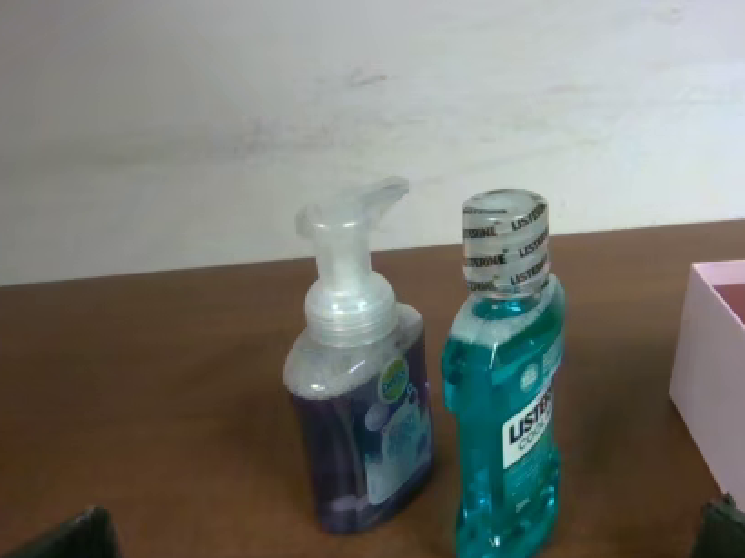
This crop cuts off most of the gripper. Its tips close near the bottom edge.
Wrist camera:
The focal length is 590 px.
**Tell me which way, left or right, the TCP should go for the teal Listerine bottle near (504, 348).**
right

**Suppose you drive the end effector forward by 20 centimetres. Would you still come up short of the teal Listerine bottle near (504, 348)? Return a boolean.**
false

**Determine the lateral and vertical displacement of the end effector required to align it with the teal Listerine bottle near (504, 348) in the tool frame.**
right: 3.4 centimetres / down: 2.7 centimetres

